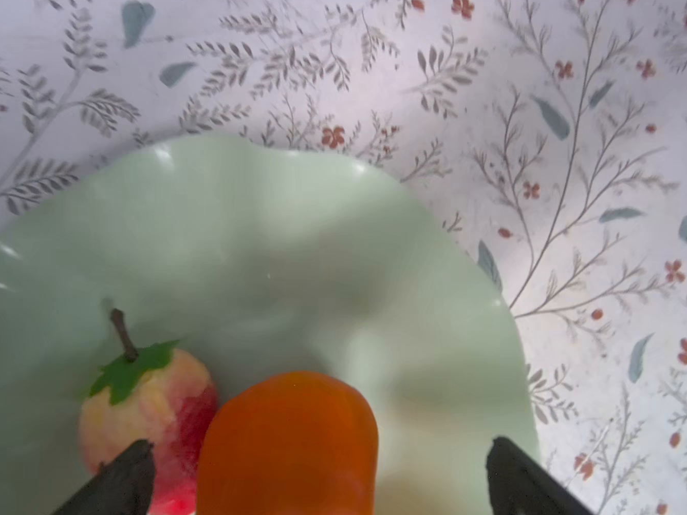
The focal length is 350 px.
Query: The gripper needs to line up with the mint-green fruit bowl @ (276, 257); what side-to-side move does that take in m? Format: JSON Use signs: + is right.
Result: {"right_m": -0.019}
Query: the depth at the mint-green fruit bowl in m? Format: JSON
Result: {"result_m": 0.166}
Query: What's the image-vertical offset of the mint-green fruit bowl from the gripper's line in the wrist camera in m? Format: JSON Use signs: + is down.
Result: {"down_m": -0.015}
